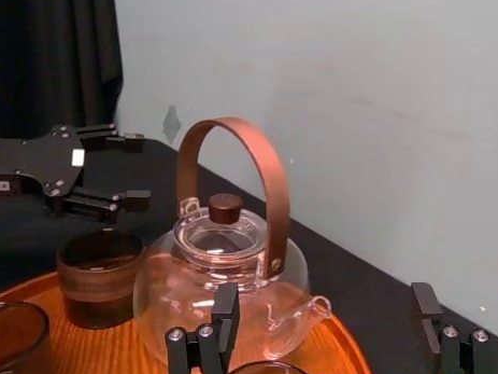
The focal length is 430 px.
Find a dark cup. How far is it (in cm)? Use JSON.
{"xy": [100, 291], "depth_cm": 33.6}
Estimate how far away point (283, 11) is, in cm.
55.7
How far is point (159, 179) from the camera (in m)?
0.677
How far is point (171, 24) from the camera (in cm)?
77.4
